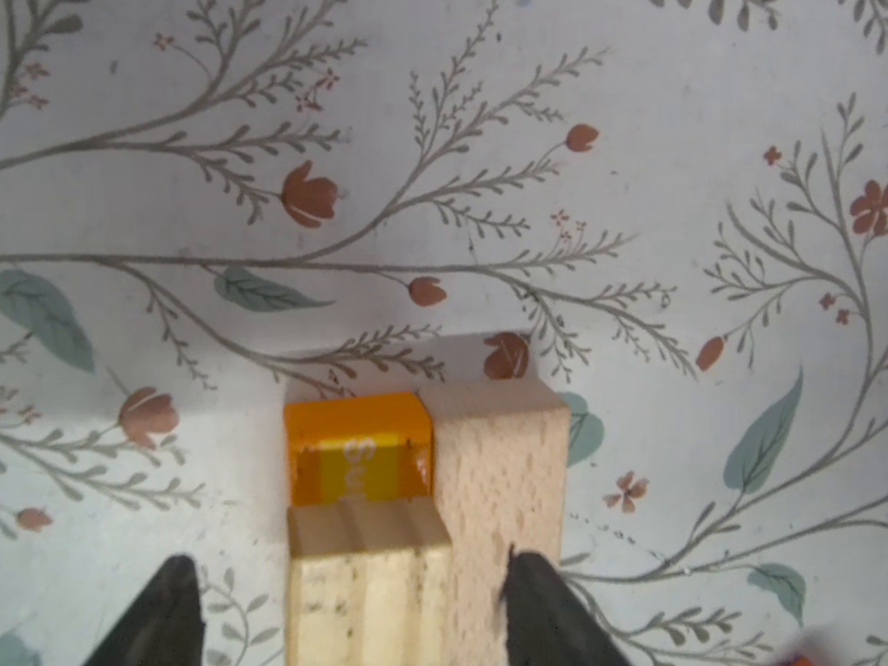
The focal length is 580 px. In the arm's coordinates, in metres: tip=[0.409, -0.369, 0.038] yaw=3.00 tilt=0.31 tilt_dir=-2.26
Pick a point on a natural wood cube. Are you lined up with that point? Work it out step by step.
Natural wood cube: pixel (371, 557)
Where the gripper would land: (347, 555)
Offset right in the image ≈ 0.004 m
Offset up in the image ≈ 0.000 m
Image right, in the arm's axes = (cos(yaw), sin(yaw)) = (cos(3.00), sin(3.00)) = (-0.990, 0.141)
Image up, in the arm's axes = (-sin(yaw), cos(yaw)) = (-0.141, -0.990)
Move = offset right * image right + offset up * image up = 0.004 * (-0.990, 0.141) + 0.000 * (-0.141, -0.990) = (-0.004, 0.001) m
Target = tip + move = (0.409, -0.369) + (-0.004, 0.001) = (0.405, -0.368) m
Distance to move = sqrt((-0.004)^2 + 0.001^2) = 0.004 m
Lined up (within 0.02 m)? 0.004 < 0.02, so yes
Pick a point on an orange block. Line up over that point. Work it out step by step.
Orange block: pixel (359, 442)
Where the gripper would land: (347, 555)
Offset right in the image ≈ 0.005 m
Offset up in the image ≈ 0.013 m
Image right, in the arm's axes = (cos(yaw), sin(yaw)) = (cos(3.00), sin(3.00)) = (-0.990, 0.141)
Image up, in the arm's axes = (-sin(yaw), cos(yaw)) = (-0.141, -0.990)
Move = offset right * image right + offset up * image up = 0.005 * (-0.990, 0.141) + 0.013 * (-0.141, -0.990) = (-0.007, -0.012) m
Target = tip + move = (0.409, -0.369) + (-0.007, -0.012) = (0.402, -0.381) m
Distance to move = sqrt((-0.007)^2 + (-0.012)^2) = 0.014 m
Lined up already (within 0.02 m)? 0.014 < 0.02, so yes
